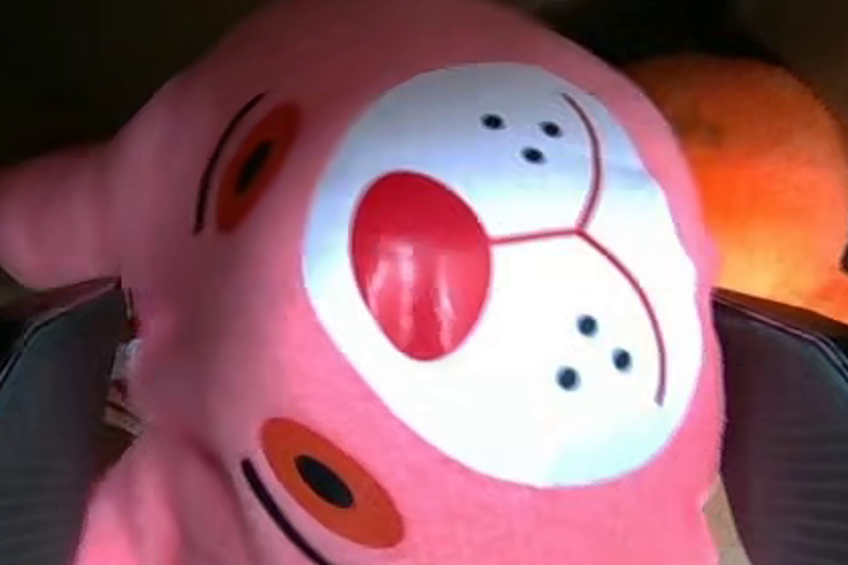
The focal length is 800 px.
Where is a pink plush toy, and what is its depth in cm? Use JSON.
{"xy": [399, 229], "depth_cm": 7.3}
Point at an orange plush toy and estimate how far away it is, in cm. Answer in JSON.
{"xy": [774, 158], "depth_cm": 14.3}
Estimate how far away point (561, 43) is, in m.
0.094
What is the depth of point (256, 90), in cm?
8.9
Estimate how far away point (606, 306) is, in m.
0.077
